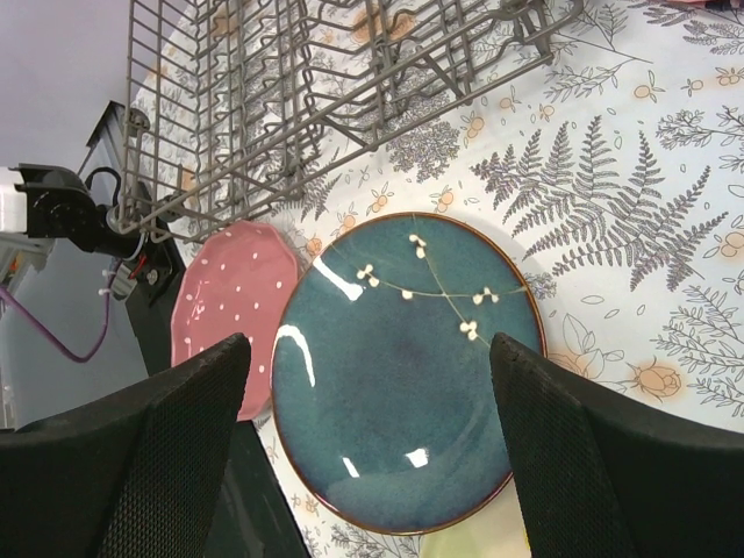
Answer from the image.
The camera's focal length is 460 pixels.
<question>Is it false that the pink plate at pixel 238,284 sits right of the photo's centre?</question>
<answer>yes</answer>
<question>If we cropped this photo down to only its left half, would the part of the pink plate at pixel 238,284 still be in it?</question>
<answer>yes</answer>
